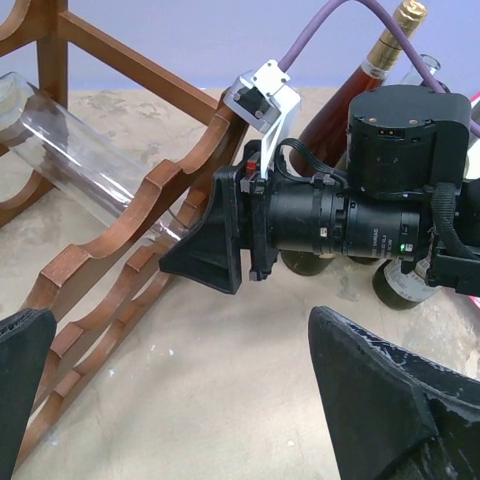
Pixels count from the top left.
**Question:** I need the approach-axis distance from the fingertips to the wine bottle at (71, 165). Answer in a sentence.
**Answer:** Moving straight along its axis, the tool tip reaches the level of the wine bottle at (71, 165) after 232 mm.

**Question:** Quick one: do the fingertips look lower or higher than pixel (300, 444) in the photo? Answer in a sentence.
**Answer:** In the photo, the fingertips appear higher than pixel (300, 444).

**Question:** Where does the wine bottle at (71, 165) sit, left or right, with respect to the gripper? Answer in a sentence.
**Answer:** With the gripper as reference, the wine bottle at (71, 165) sits to the left.

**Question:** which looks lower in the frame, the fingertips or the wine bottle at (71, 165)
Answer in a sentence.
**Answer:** The fingertips are lower in the frame.

